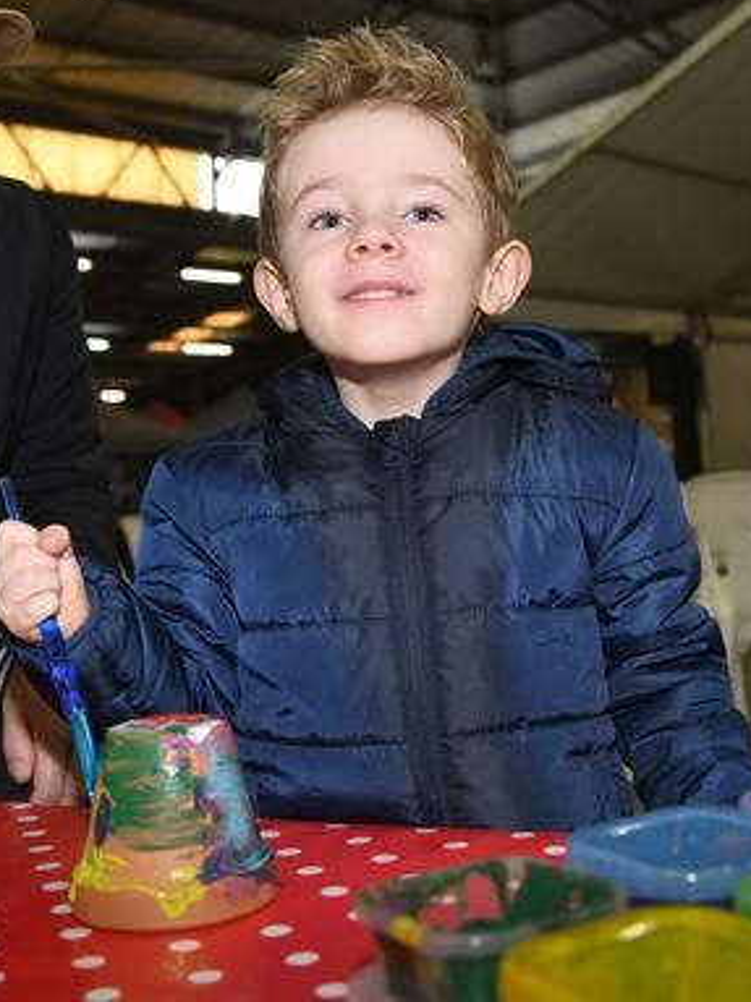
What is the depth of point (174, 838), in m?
0.733
